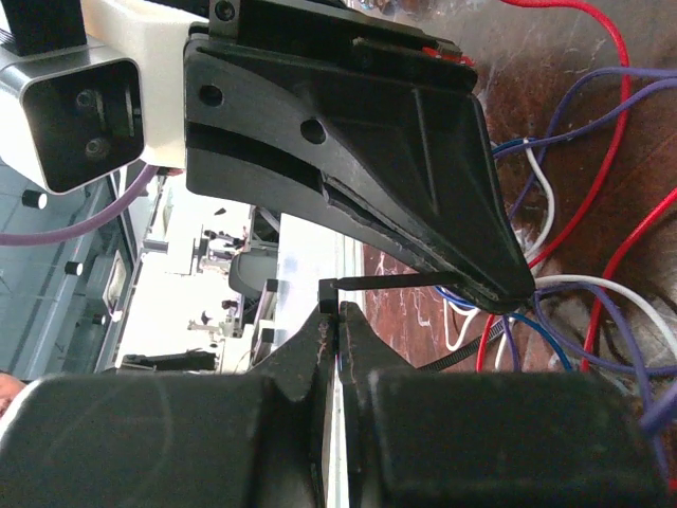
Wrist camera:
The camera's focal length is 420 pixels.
farther from camera (pixel column 406, row 340 vs pixel column 36, row 310): pixel column 36, row 310
measured depth of pixel column 367, row 35 (centimeters): 14
range to pixel column 405, row 364 (centimeters): 9
front-most of pixel column 234, row 228, pixel column 443, row 126: pixel column 443, row 126
Distance (pixel column 405, row 364, pixel column 443, row 126) (centimeters): 9
pixel column 398, row 69 distance to camera (centimeters): 15
